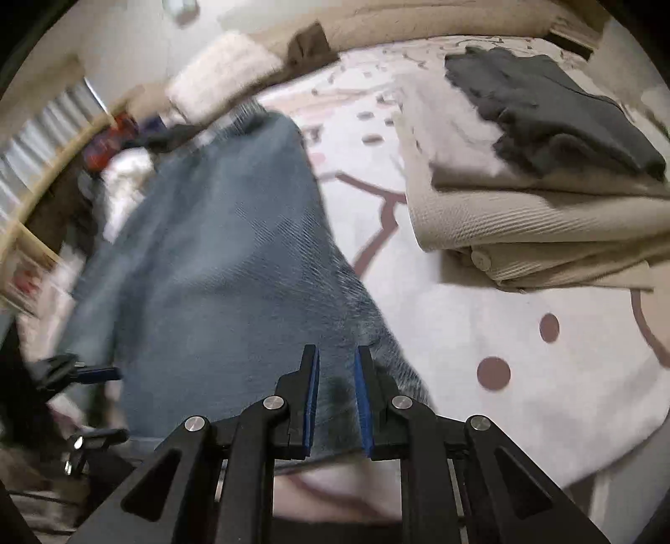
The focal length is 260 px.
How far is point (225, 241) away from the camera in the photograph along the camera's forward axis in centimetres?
20.9

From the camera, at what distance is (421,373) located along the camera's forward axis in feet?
0.40

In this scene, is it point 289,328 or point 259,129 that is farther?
point 259,129

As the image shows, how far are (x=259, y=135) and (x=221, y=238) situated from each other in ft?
0.69

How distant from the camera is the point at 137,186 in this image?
473 millimetres

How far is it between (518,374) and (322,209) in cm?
18.2

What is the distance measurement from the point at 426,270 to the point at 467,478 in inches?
4.79

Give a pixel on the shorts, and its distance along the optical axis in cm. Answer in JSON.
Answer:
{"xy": [218, 260], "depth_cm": 19.7}

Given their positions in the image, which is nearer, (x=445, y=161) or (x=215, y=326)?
(x=445, y=161)

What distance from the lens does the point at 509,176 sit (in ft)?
0.34

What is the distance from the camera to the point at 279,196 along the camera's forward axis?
21.7 cm

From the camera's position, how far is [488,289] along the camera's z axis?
13.0cm

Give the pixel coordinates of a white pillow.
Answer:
[222,71]

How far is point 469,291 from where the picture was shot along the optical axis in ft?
0.44

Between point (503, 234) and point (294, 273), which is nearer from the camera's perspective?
point (503, 234)

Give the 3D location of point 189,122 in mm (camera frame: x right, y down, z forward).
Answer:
(-479, -537, 610)

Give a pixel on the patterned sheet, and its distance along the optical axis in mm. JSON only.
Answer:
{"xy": [482, 327], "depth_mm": 122}

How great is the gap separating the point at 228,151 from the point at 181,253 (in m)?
0.20

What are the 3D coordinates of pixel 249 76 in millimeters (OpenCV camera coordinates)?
(-280, -675, 585)

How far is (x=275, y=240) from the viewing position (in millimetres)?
185
